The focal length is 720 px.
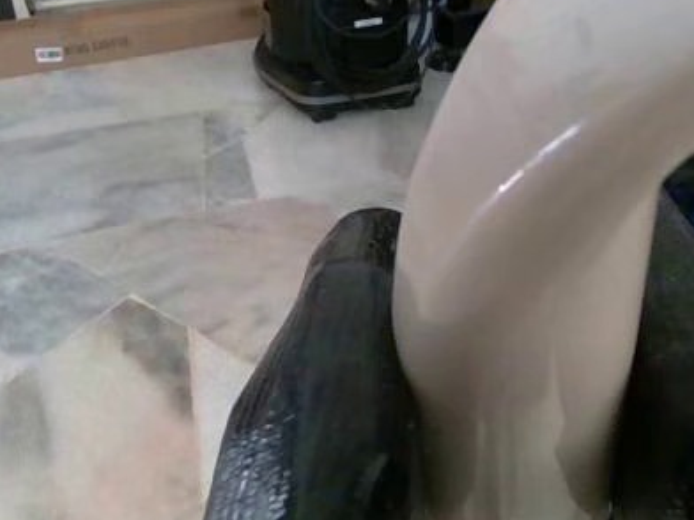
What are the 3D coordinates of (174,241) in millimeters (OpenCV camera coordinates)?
(-254, -29, 1086)

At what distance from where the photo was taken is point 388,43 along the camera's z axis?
1261 mm

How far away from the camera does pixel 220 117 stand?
4.350 feet

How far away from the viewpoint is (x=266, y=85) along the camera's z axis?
1.41m

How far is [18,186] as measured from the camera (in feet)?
3.84

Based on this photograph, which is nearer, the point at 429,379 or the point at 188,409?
the point at 429,379

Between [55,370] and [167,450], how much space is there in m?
0.19

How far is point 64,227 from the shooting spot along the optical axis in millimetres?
1105

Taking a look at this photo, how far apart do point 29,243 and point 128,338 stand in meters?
0.25

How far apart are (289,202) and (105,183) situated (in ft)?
0.98

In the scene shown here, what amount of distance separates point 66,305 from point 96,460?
0.815 ft

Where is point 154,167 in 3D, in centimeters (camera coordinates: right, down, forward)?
(-31.7, -15.7, 121.7)

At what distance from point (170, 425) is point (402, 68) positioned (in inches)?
30.03

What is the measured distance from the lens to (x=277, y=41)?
1.32m

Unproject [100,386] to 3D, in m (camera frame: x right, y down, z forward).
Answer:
(-0.299, 0.153, 0.901)

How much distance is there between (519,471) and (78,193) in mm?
1182

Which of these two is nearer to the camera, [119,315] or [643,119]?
[643,119]

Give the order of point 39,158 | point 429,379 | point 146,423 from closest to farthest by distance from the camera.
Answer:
point 429,379 → point 146,423 → point 39,158

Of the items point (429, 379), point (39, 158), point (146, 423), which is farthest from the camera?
point (39, 158)

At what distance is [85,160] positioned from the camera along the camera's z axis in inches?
48.24

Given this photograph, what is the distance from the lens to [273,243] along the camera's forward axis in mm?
1087

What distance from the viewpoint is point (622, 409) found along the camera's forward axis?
0.216ft
